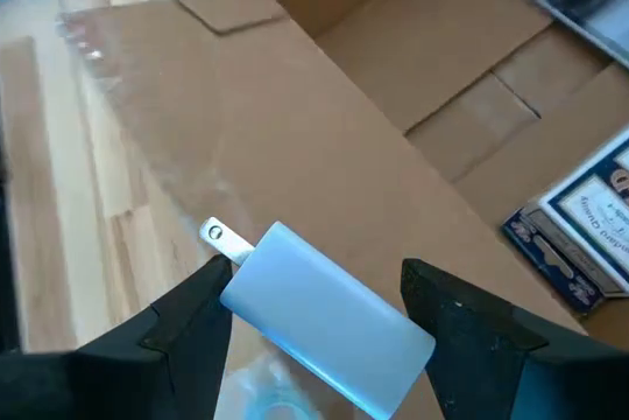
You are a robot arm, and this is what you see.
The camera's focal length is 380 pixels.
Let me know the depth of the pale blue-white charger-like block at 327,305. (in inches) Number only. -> 3.4
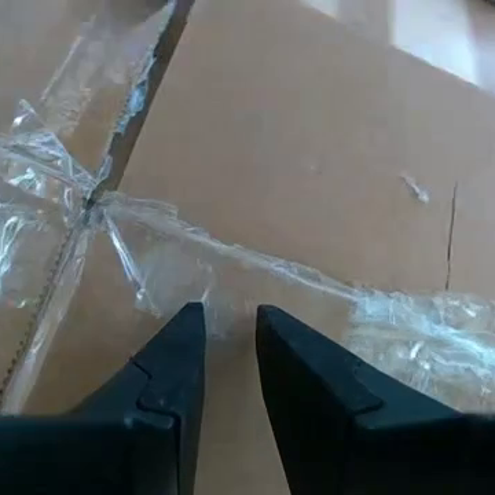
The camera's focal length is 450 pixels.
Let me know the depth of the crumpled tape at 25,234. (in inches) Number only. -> 4.6
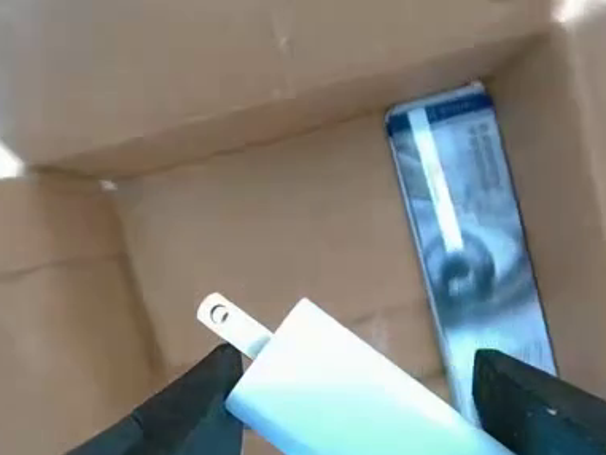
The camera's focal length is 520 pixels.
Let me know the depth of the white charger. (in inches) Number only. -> 3.4
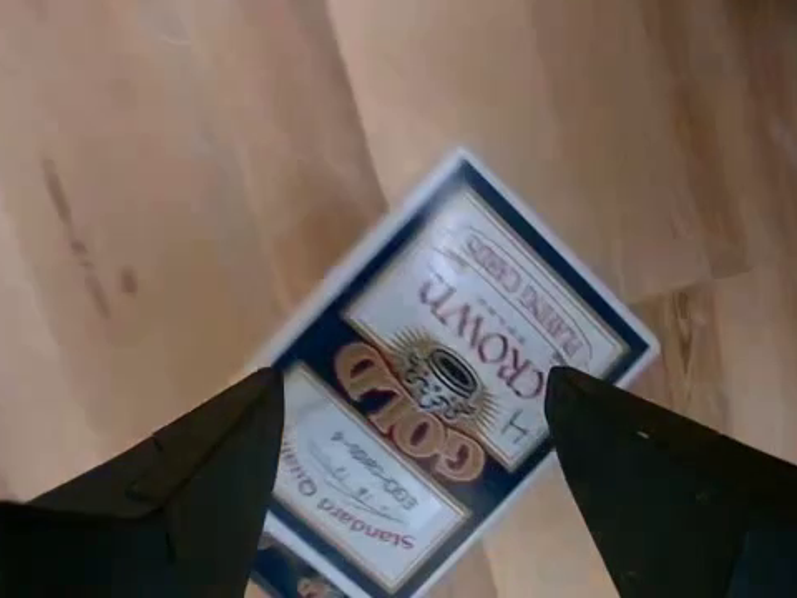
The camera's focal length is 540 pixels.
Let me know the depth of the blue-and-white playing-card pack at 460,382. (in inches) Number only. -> 5.5
